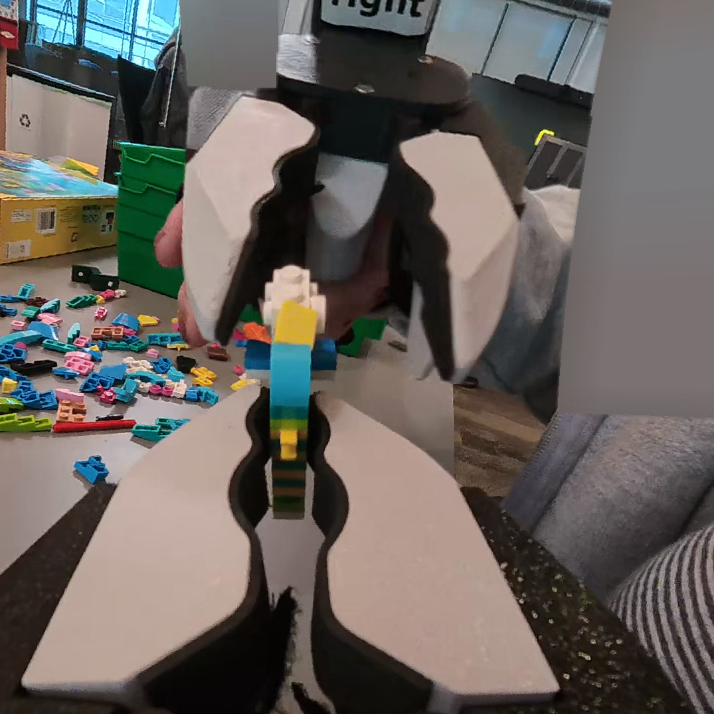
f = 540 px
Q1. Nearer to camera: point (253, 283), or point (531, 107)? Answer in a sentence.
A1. The closer one is point (253, 283).

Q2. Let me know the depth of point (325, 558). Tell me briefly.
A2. Approximately 0.077 m.

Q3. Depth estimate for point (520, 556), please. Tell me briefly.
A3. Roughly 0.082 m.

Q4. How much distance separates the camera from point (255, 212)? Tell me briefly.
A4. Estimated at 0.131 m.

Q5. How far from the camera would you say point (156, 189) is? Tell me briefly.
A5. 0.516 m.

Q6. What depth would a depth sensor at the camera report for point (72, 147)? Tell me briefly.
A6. Maybe 4.056 m.

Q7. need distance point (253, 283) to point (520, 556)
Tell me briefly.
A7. Around 0.080 m.

